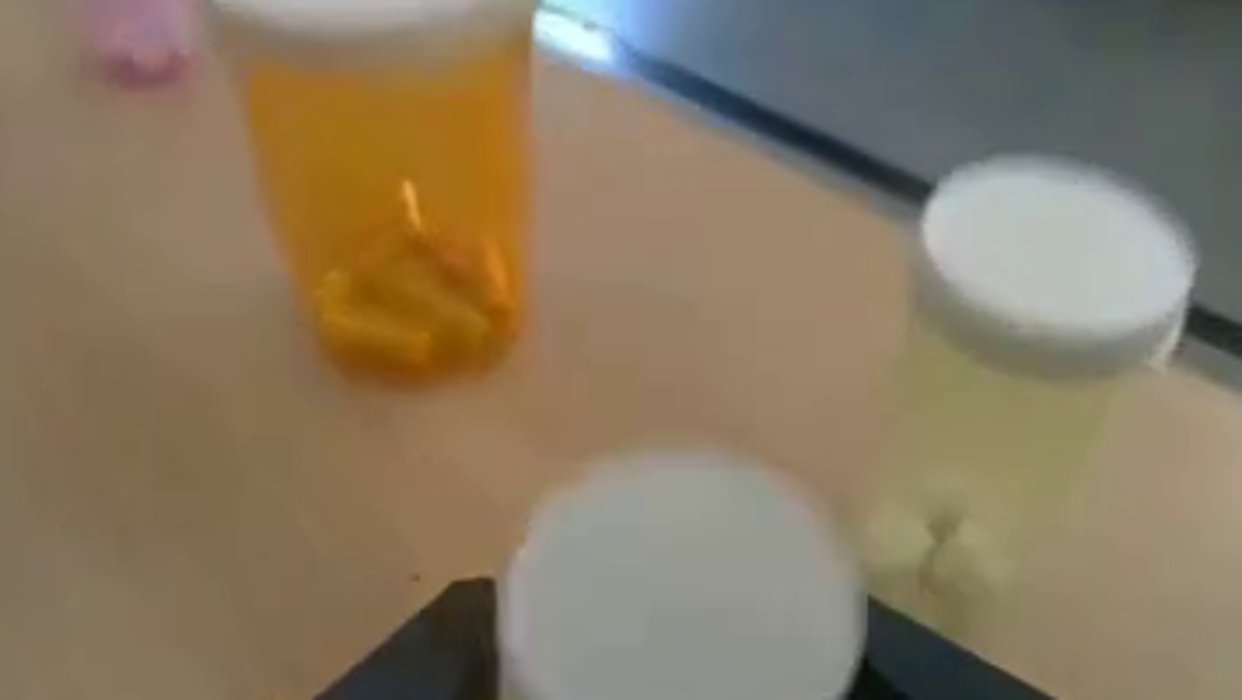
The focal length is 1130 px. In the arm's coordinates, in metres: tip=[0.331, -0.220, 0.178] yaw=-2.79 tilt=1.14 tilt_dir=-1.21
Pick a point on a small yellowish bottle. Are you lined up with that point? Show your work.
Small yellowish bottle: at (680, 670)
Where the gripper would land if lowered straight down: (660, 626)
Error right in the image ≈ 0.000 m
Error up in the image ≈ -0.016 m
Image right, in the arm's axes = (cos(yaw), sin(yaw)) = (cos(-2.79), sin(-2.79)) = (-0.939, -0.344)
Image up, in the arm's axes = (-sin(yaw), cos(yaw)) = (0.344, -0.939)
Move = error right × image right + error up × image up = 0.000 × (-0.939, -0.344) + (-0.016) × (0.344, -0.939) = (-0.006, 0.015) m
Target = tip + move = (0.331, -0.220) + (-0.006, 0.015) = (0.325, -0.205) m
Distance to move = √((-0.006)² + 0.015²) = 0.016 m
Lined up (within 0.02 m)? 0.016 < 0.02, so yes
